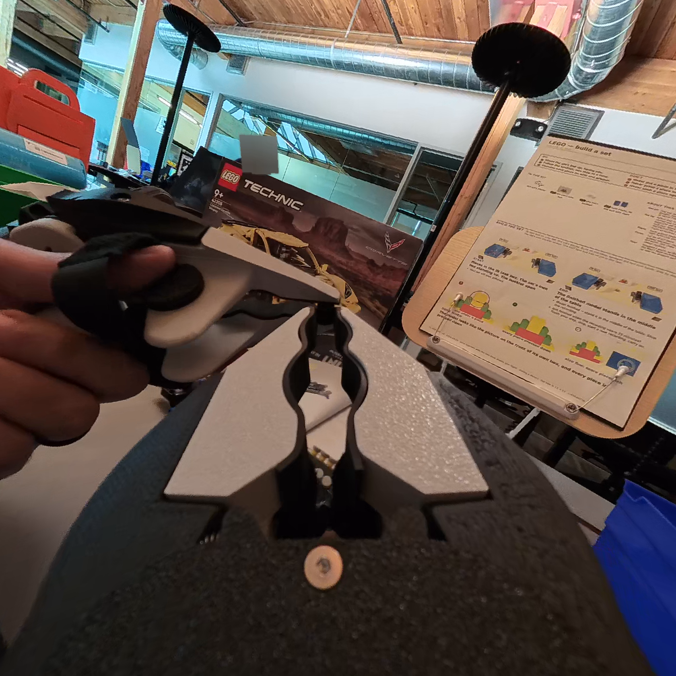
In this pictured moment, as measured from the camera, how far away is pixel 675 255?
1.544 feet

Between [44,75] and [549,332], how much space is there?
1.587 metres

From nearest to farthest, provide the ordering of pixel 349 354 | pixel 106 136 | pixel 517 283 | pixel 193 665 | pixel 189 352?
1. pixel 193 665
2. pixel 349 354
3. pixel 189 352
4. pixel 517 283
5. pixel 106 136

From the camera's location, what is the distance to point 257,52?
3973 millimetres

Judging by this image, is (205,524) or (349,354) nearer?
(205,524)

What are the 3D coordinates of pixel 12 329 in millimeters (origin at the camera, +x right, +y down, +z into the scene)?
(-112, -3, 108)

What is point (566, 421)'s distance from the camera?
0.435 meters

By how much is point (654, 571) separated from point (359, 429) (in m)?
0.365

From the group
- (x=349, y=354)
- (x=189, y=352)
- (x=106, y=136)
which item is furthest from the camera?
(x=106, y=136)

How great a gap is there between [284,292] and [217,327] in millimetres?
41

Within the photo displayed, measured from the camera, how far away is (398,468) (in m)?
0.068

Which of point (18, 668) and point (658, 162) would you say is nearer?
point (18, 668)

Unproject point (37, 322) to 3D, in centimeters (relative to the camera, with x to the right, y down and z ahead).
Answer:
(-10.9, -0.5, 11.4)

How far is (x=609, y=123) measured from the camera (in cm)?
313.6

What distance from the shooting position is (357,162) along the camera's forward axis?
4.980 metres

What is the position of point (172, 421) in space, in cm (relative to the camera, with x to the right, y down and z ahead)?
(-4.1, 2.1, 7.8)

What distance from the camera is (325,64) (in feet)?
11.759

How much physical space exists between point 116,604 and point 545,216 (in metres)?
0.662

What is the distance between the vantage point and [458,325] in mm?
516

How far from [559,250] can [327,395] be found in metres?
0.424

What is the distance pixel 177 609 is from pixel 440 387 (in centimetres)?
7.3

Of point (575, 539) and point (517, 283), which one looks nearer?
point (575, 539)

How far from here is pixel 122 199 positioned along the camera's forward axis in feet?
0.451
